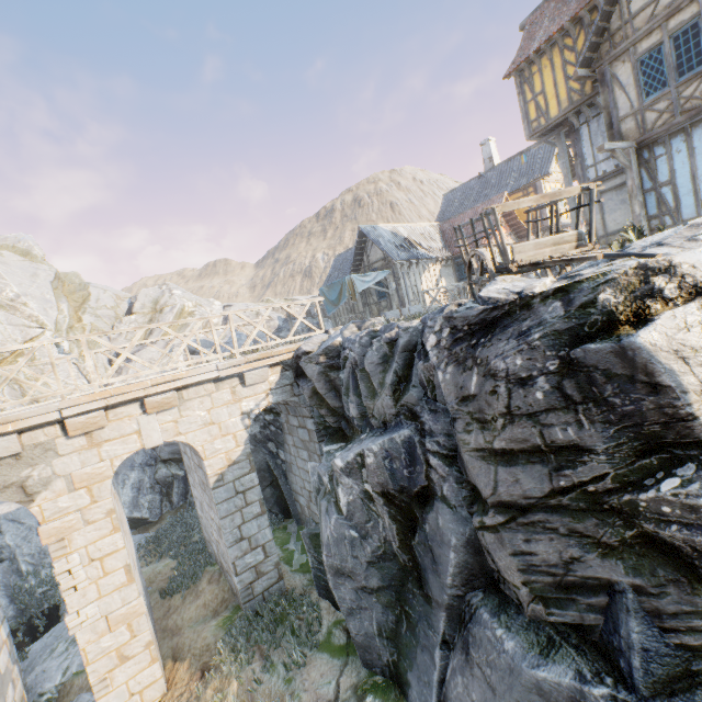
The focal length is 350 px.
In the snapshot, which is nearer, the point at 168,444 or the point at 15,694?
the point at 15,694

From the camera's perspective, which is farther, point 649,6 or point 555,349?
point 649,6

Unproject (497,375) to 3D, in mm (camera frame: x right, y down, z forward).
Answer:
(1837, 310, 4402)

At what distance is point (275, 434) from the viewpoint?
12.4 meters

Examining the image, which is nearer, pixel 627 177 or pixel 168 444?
pixel 627 177

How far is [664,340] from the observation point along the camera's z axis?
329 centimetres

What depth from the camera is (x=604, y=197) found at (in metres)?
14.8

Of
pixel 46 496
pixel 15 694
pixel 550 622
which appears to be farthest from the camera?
pixel 15 694

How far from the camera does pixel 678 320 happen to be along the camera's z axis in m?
3.29

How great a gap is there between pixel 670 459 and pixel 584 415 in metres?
0.81

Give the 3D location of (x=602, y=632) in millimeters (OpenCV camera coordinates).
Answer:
(2975, 3325, 4148)

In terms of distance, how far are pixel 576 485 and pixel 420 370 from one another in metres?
2.65

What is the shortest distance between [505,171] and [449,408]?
91.2 ft

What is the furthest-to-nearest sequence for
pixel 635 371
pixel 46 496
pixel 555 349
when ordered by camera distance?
pixel 46 496
pixel 555 349
pixel 635 371

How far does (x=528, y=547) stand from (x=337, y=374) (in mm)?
4889

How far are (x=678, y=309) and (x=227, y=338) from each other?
1037 inches

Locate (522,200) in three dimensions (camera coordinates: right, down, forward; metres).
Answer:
(2.72, -2.39, 5.57)

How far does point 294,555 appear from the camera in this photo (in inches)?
432

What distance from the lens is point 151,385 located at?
762 cm

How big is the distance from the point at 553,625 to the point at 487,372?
3.42 meters

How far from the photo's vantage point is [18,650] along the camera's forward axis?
11352 millimetres

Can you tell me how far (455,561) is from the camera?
5223mm

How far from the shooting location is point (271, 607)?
870 centimetres
